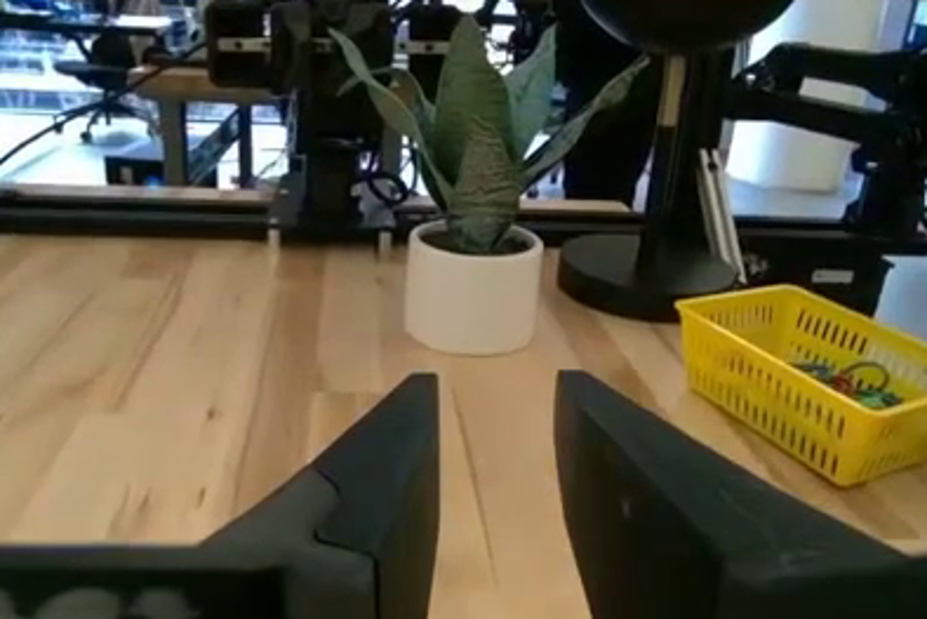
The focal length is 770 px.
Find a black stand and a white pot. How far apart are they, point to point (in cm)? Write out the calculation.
Black stand: pixel (627, 276), depth ~ 64.5 cm
White pot: pixel (469, 293), depth ~ 53.7 cm
Difference in the image plane ~ 13.8 cm
Depth difference = 64.5 - 53.7 = 10.8 cm
Straight-line distance = sqrt(difference in the image plane**2 + depth difference**2) = sqrt(13.8**2 + 10.8**2) = 17.5 cm
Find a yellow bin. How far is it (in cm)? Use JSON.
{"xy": [768, 328], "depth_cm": 54.3}
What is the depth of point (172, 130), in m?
2.030
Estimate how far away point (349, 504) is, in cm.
6.7
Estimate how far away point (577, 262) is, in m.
0.671
